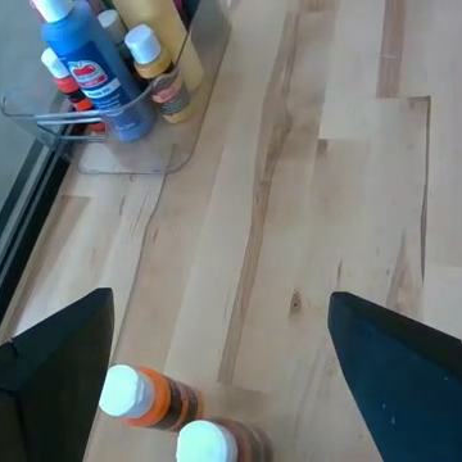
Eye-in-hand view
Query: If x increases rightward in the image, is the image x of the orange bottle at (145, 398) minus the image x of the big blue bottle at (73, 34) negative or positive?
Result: positive
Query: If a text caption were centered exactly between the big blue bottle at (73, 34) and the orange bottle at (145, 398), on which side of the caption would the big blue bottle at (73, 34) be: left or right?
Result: left
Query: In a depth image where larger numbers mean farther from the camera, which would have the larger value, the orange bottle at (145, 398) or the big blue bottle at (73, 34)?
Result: the big blue bottle
